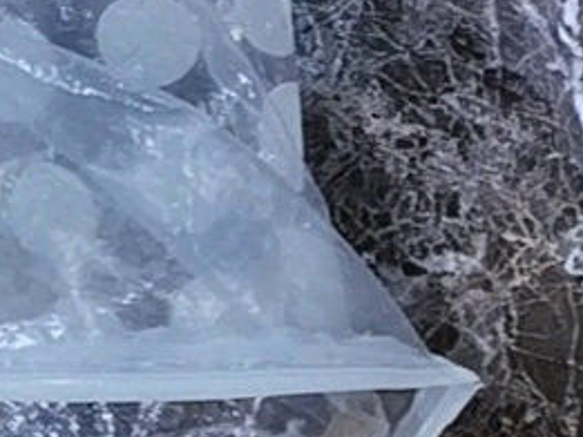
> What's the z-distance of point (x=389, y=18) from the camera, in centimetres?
23.4
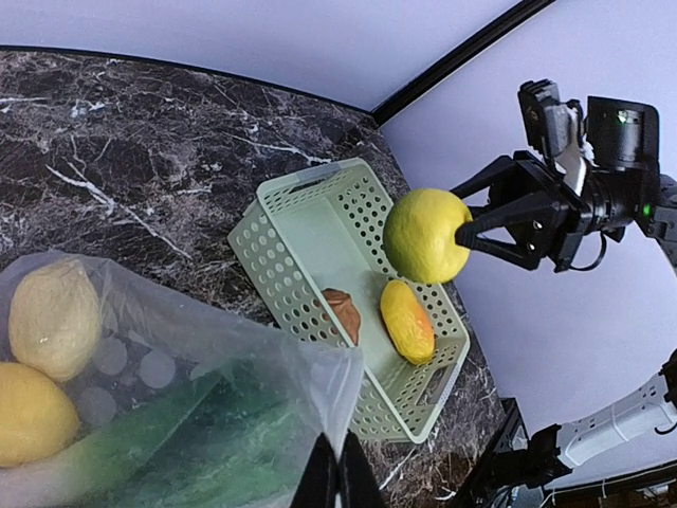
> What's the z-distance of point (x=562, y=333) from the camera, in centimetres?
62.3
